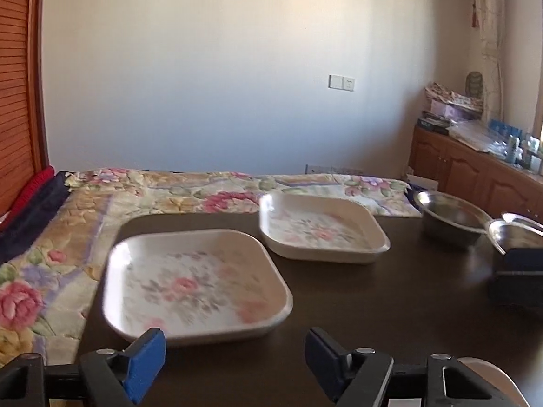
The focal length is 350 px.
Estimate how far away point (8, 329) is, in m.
0.51
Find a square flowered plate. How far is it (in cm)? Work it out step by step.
Pixel: (201, 285)
Opposite edges: (104, 294), (283, 281)
Size in pixels = sqrt((283 - 104)^2 + (294 - 281)^2) = 179 px
Physical size: about 15.0 cm
Distance from the camera = focal length * physical size / size in pixels = 350 * 15.0 / 179 = 29.3 cm
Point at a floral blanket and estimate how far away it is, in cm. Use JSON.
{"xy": [36, 300], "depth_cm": 59.2}
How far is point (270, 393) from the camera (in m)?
0.22
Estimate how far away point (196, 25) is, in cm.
164.4
